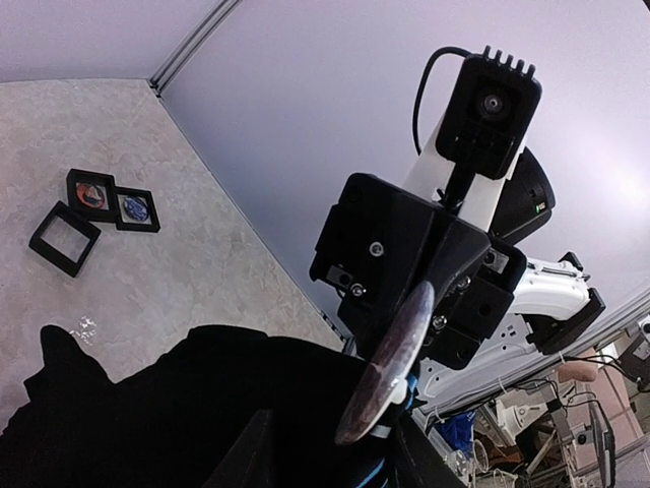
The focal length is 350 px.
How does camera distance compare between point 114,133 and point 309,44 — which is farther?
point 309,44

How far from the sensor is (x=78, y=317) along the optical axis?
0.319 meters

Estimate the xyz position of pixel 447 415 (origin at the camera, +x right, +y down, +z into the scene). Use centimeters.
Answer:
(30.1, 42.6, 76.7)

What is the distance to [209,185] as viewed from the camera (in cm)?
64.9

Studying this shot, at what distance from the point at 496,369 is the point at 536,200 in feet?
2.055

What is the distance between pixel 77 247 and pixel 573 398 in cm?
100.3

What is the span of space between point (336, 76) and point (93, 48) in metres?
0.449

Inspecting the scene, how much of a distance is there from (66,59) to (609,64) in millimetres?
957

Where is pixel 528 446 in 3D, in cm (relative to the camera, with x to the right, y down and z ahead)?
(214.1, 215.5, 287.7)

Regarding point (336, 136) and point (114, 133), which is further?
point (336, 136)

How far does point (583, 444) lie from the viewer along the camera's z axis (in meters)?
0.585

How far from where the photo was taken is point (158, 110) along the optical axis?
25.05 inches

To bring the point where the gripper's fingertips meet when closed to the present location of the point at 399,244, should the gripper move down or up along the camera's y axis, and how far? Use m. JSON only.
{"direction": "up", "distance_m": 0.051}

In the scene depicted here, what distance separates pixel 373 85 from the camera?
1.976 ft

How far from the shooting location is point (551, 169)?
550 millimetres

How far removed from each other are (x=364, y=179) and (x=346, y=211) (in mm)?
17

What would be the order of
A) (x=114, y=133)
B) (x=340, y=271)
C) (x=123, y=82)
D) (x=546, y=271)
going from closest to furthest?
(x=340, y=271)
(x=546, y=271)
(x=114, y=133)
(x=123, y=82)

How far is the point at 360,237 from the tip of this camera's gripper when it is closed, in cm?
9.3

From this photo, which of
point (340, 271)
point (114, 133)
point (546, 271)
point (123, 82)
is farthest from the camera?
point (123, 82)

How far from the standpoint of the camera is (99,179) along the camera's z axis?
0.420m

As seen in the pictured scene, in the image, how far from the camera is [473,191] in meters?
0.157

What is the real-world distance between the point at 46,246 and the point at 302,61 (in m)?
0.538

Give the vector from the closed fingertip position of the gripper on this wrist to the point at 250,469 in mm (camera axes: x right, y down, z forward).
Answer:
(-16, -3, -27)

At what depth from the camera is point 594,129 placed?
0.499 m

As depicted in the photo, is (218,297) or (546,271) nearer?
(546,271)

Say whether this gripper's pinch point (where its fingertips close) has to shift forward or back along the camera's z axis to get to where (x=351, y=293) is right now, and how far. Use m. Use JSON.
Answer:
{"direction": "forward", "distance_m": 0.065}

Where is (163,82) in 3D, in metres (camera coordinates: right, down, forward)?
(-0.367, -0.360, 0.701)
